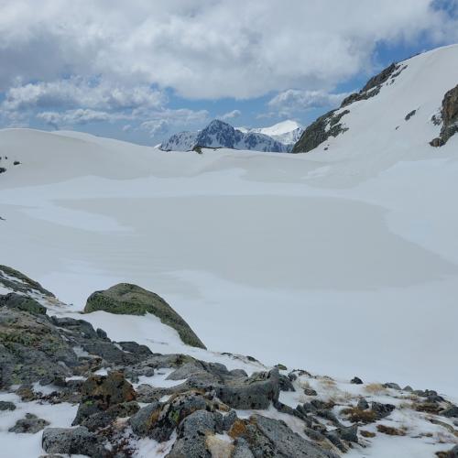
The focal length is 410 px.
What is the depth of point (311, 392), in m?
9.633
